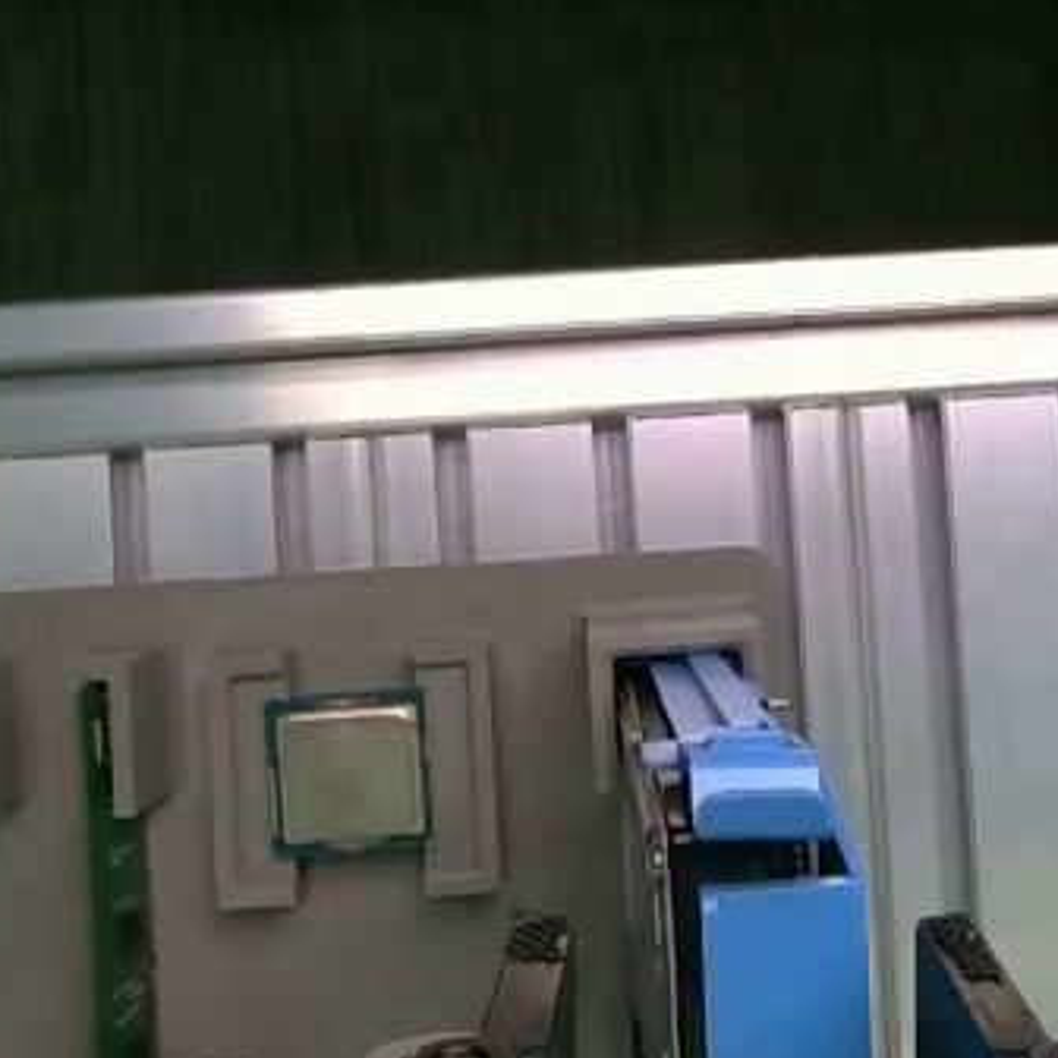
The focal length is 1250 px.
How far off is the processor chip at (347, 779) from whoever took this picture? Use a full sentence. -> The camera is separated from the processor chip at (347, 779) by 28.4 cm.
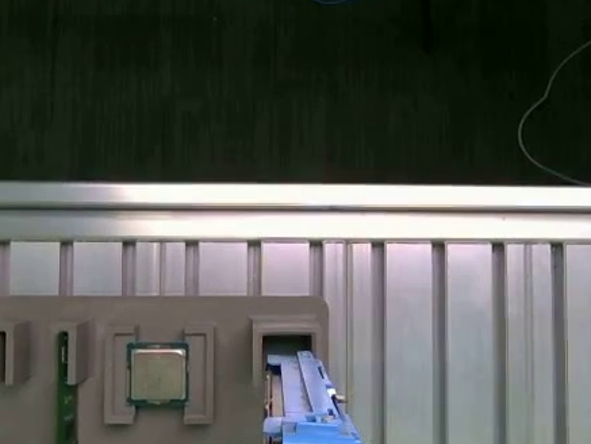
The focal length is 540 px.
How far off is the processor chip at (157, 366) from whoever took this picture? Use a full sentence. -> The camera is separated from the processor chip at (157, 366) by 31.5 cm.
